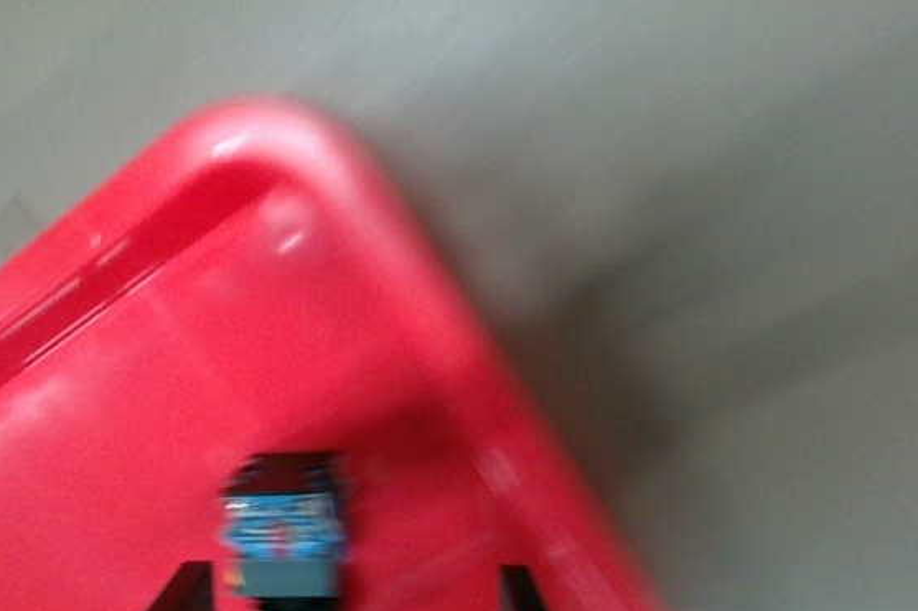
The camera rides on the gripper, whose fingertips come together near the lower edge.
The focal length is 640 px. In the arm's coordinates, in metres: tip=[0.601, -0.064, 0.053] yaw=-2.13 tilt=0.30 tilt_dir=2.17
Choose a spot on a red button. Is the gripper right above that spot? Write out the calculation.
Red button: at (289, 564)
Where the gripper would land: (386, 466)
Offset right in the picture ≈ -0.028 m
Offset up in the picture ≈ -0.022 m
Picture right, in the arm's axes = (cos(yaw), sin(yaw)) = (cos(-2.13), sin(-2.13)) = (-0.531, -0.848)
Picture up, in the arm's axes = (-sin(yaw), cos(yaw)) = (0.848, -0.531)
Move = offset right × picture right + offset up × picture up = -0.028 × (-0.531, -0.848) + (-0.022) × (0.848, -0.531) = (-0.004, 0.035) m
Target = tip + move = (0.601, -0.064) + (-0.004, 0.035) = (0.597, -0.029) m
Distance to move = √((-0.004)² + 0.035²) = 0.035 m
Lined up (within 0.02 m)? 0.035 ≥ 0.02, so no
